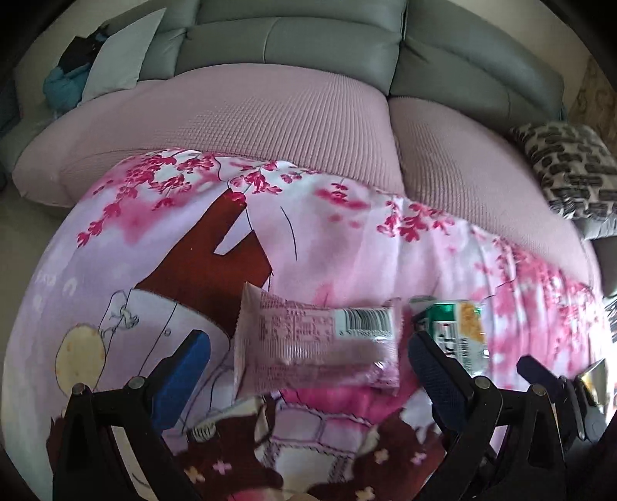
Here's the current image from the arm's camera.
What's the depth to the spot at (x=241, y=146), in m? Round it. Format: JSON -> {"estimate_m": 0.27}
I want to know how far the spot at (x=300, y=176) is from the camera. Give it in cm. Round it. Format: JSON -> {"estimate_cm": 23}
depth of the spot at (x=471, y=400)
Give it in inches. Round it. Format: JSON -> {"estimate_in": 2}
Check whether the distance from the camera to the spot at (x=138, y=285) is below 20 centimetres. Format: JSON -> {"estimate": true}
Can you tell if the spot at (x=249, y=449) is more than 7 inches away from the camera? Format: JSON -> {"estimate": false}
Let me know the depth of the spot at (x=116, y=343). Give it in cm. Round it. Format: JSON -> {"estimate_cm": 12}
